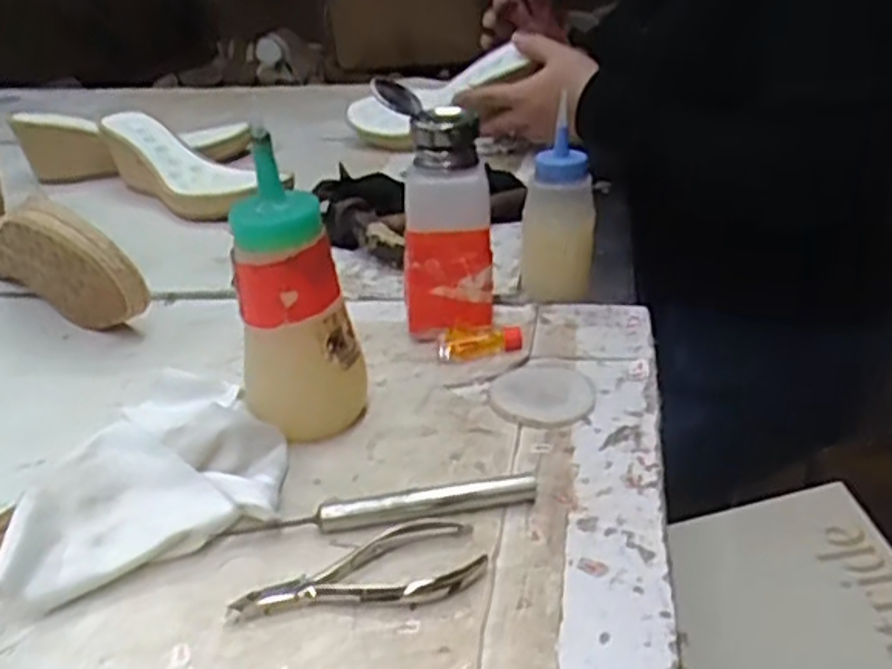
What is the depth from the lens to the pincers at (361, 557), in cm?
37.1
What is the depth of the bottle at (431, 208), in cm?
53.7
